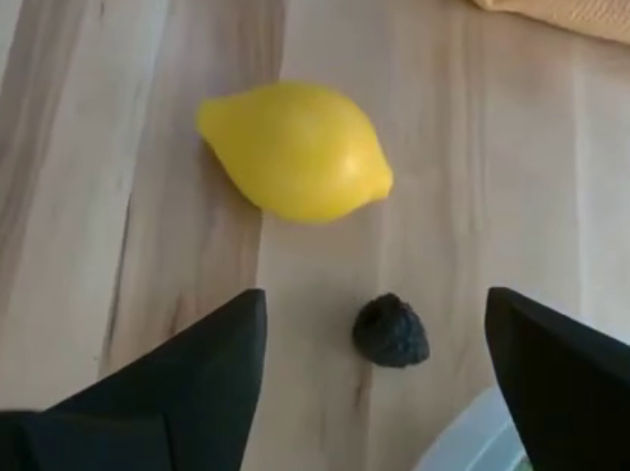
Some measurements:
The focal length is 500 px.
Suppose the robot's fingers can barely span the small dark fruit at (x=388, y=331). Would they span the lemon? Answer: no
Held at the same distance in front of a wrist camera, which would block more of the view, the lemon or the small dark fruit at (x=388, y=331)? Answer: the lemon
